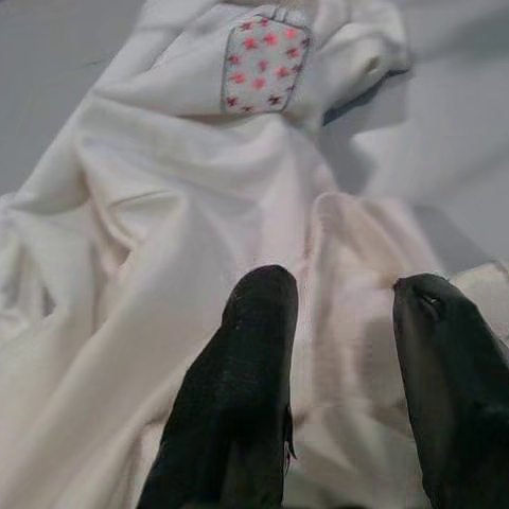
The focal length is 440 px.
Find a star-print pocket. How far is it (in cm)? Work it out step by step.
Pixel: (263, 66)
Opposite edges: (224, 58), (304, 64)
Size in pixels = √((304 − 224)² + (64 − 58)²) = 80 px
True size ≈ 3.5 cm
Distance from the camera = focal length × true size ÷ size in pixels = 440 × 3.5 ÷ 80 = 19.2 cm
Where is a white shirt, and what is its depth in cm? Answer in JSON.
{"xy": [157, 244], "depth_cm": 14.6}
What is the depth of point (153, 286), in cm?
13.5
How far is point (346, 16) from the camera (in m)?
0.23
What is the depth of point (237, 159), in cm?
17.8
